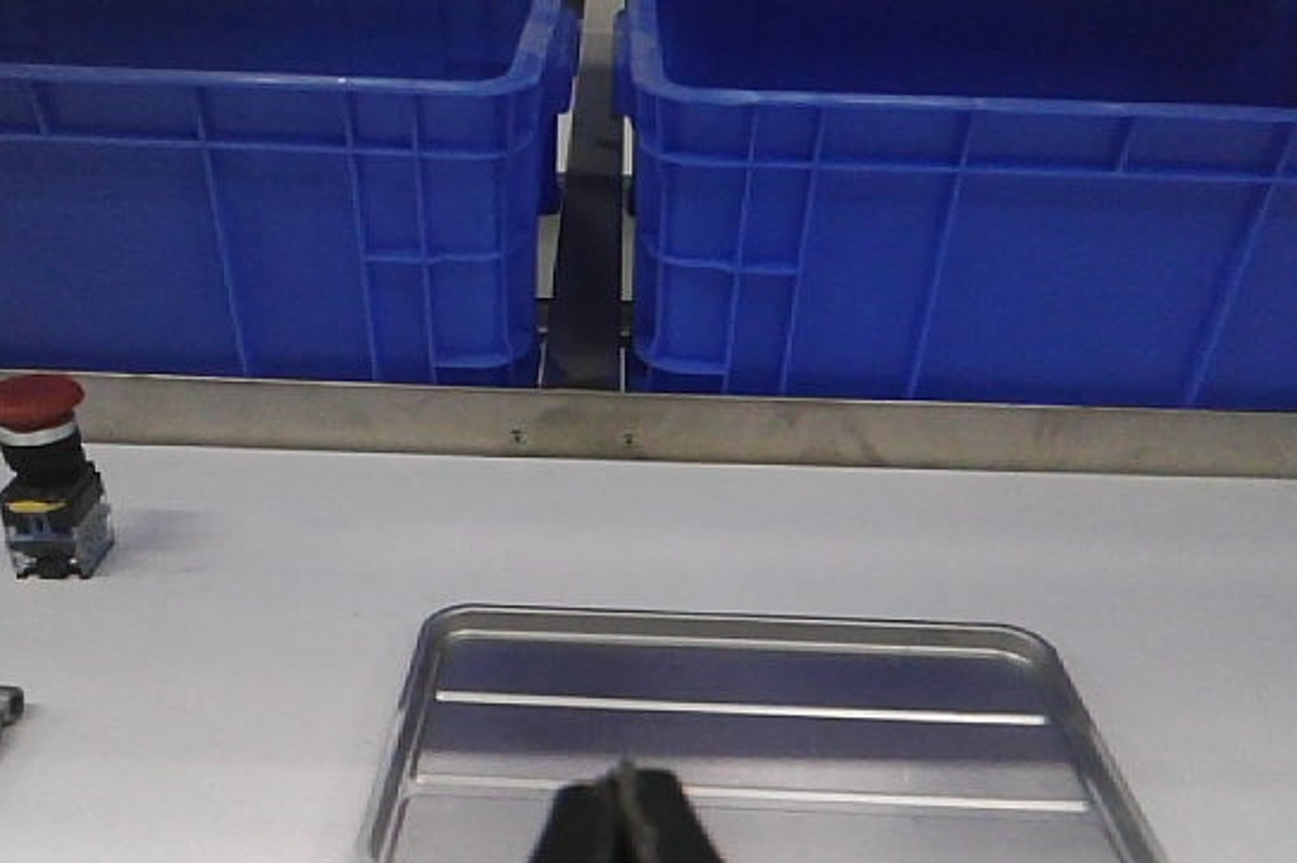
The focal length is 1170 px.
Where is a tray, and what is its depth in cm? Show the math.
Location: (878, 768)
Edge pixels: (391, 748), (1122, 779)
Size in the image = sqrt((1122 - 391)**2 + (779 - 748)**2) = 732 px
Real size ~ 23.8 cm
Distance = focal length * real size / size in the image = 1170 * 23.8 / 732 = 38.0 cm
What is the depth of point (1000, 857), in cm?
35.7
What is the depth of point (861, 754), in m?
0.397
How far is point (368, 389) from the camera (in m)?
0.581
